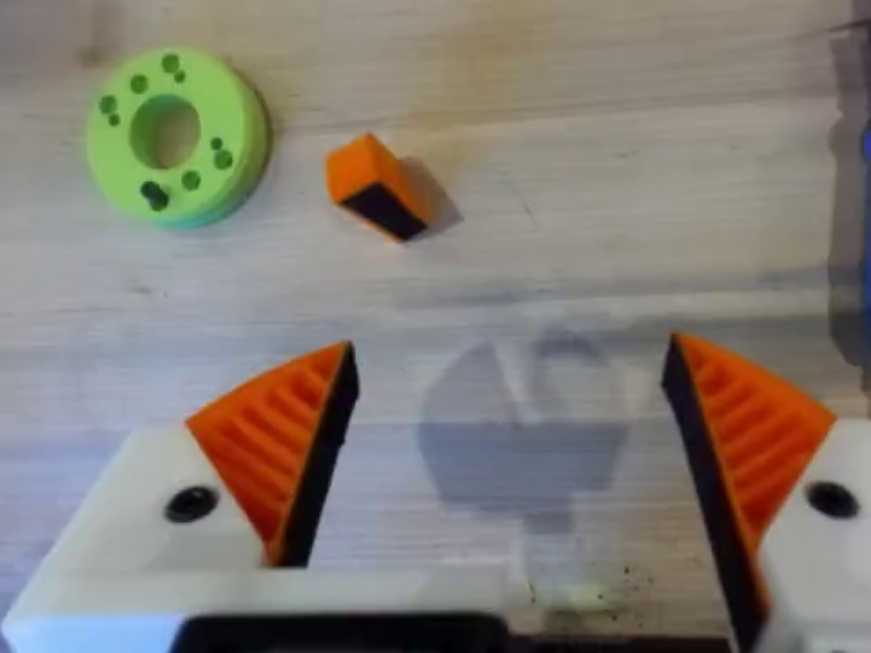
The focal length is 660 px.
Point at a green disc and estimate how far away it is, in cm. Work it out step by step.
Position in the image: (185, 193)
Opposite edges: (91, 109), (263, 166)
Size in the image = sqrt((263 - 91)^2 + (166 - 109)^2) = 181 px
Physical size: about 9.1 cm
Distance = focal length * physical size / size in the image = 660 * 9.1 / 181 = 33.2 cm
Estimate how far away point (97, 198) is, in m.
0.351
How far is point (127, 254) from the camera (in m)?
0.347
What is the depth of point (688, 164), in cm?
31.3
